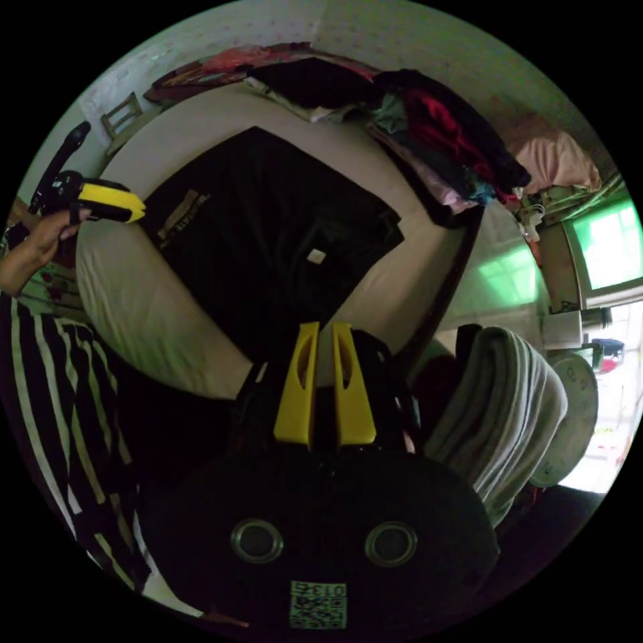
How far is the surface at (406,182) to the surface at (328,216)? Tell me briefly.
Approximately 0.275 m.

I want to know how far the surface at (226,345) is from the camera. Tell me briefly.
About 0.290 m from the camera.

What is the depth value of the surface at (229,205)? Answer in a sentence.
The depth is 0.283 m.

I want the one farther from the camera, the surface at (447,254) or the surface at (328,216). Answer in a sentence.
The surface at (447,254) is farther.

